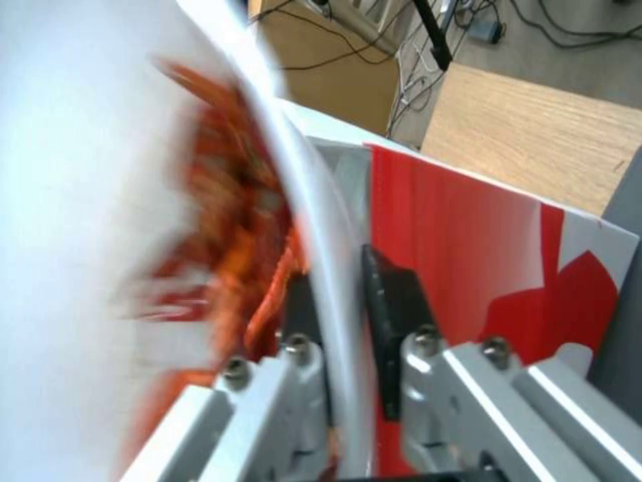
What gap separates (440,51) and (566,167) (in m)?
0.877

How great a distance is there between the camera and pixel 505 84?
41.1cm

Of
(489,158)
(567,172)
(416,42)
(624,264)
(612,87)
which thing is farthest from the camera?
(416,42)

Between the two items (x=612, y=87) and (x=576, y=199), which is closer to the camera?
(x=576, y=199)

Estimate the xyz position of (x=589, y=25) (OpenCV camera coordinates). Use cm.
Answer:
(88.3, -53.5, 106.3)

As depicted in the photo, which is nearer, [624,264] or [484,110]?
[624,264]

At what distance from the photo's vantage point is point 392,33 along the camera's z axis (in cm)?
171.2

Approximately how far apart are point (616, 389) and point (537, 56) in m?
1.216

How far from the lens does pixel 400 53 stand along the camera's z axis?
1.750m

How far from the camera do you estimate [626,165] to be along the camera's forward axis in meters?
0.300

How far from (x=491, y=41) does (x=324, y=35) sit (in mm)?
703

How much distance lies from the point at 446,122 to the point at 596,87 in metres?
0.923

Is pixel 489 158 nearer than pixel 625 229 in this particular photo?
No

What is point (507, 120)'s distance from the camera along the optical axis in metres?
0.402

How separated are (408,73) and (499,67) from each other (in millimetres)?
490

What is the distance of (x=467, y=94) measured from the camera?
1.484 feet

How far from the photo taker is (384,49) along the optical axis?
1.662 meters

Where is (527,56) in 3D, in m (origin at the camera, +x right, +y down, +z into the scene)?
(0.776, -0.525, 1.216)

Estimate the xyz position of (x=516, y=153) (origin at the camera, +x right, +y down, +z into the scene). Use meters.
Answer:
(0.234, -0.080, 0.388)

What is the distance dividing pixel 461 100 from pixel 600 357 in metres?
0.286

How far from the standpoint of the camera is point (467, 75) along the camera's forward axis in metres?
0.458

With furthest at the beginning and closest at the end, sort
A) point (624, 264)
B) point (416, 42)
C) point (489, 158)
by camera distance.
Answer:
point (416, 42)
point (489, 158)
point (624, 264)

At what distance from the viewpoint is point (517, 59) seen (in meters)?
1.245
